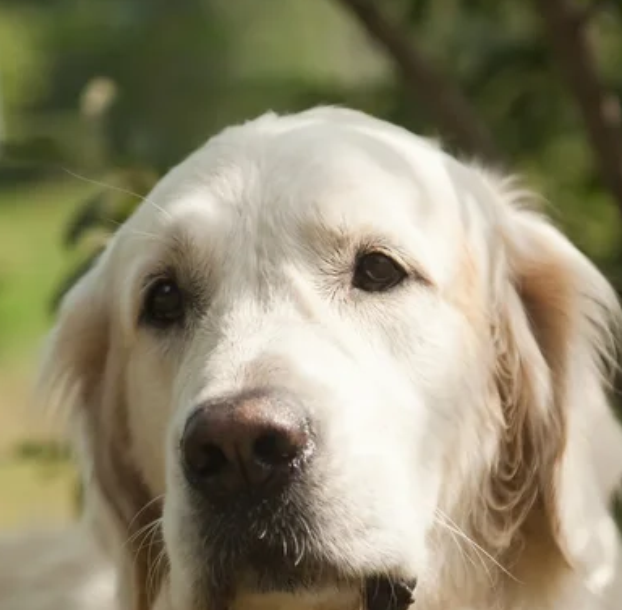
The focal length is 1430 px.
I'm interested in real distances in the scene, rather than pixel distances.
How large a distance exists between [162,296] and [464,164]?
0.66 metres

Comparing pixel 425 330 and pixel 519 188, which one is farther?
pixel 519 188

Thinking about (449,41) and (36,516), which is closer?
(36,516)

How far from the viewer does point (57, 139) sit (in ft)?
10.1

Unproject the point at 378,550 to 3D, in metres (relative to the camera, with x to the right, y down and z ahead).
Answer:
(0.10, 0.36, 2.08)

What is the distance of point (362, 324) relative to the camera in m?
2.26

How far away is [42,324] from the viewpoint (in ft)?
32.3

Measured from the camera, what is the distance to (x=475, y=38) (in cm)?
419

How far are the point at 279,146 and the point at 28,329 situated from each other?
7.46 metres

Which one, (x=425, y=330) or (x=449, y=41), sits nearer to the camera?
(x=425, y=330)

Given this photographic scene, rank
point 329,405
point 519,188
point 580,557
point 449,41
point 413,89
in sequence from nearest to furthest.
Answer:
point 329,405, point 580,557, point 519,188, point 413,89, point 449,41

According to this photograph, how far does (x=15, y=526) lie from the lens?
327 centimetres

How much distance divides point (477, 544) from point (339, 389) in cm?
51

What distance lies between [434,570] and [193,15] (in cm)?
303

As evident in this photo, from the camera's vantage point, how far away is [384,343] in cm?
225

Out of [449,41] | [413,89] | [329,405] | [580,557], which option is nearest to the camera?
[329,405]

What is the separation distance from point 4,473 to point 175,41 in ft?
7.88

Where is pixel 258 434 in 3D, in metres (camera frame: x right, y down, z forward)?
(-0.07, 0.18, 1.97)

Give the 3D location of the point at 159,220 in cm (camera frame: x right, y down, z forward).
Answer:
(-26, -14, 241)

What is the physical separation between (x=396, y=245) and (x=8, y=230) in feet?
41.1

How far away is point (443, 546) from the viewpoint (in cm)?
235

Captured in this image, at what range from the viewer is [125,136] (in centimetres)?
313

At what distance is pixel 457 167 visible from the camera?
102 inches
